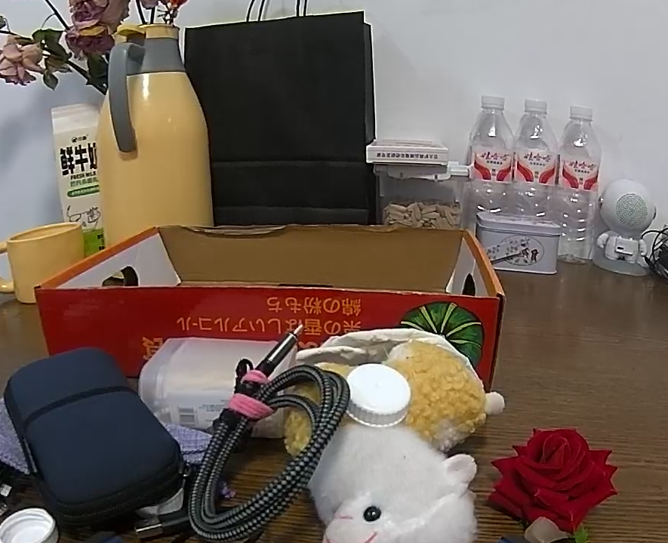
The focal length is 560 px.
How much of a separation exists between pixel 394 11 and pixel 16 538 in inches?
30.97

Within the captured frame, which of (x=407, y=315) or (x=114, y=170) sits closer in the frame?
(x=407, y=315)

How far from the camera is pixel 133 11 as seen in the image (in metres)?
0.684

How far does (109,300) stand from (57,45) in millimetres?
563

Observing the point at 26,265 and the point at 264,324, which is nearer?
the point at 264,324

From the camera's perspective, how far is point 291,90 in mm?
710

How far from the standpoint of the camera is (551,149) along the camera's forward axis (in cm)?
74.8

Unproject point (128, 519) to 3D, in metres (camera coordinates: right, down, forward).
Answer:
(-0.097, 0.113, 0.231)

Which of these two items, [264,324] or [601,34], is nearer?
[264,324]

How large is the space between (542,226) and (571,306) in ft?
0.490

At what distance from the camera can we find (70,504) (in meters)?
0.203

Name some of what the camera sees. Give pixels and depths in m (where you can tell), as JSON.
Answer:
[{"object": "red rose", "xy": [552, 476], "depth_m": 0.225}, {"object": "white cap", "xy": [378, 395], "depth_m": 0.231}, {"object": "braided cable", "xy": [265, 465]}, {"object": "white jar", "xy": [189, 390], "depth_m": 0.295}, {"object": "navy zip case", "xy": [91, 435], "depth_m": 0.239}, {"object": "open red cardboard box", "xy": [280, 314], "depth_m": 0.353}]

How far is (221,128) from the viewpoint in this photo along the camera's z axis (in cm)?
74.3

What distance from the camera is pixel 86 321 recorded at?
14.70 inches

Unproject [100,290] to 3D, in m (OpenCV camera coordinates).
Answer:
(-0.160, 0.008, 0.364)

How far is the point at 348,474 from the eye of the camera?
0.208 m

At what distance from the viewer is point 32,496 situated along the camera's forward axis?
0.244 meters

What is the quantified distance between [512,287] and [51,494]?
528 mm
